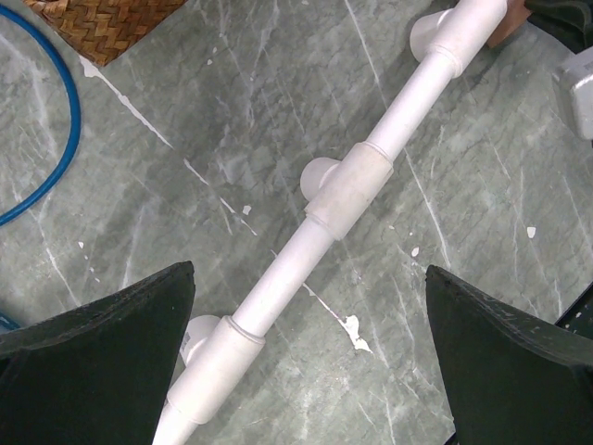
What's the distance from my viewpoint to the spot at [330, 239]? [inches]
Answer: Depth: 10.6 inches.
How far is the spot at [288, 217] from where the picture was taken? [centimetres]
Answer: 32.4 centimetres from the camera.
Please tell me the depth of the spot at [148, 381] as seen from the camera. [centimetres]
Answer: It's about 11.5 centimetres away.
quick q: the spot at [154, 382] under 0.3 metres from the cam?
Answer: yes
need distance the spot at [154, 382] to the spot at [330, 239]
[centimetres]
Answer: Around 16.8 centimetres, point to point.
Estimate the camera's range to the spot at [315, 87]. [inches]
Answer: Its depth is about 12.9 inches.
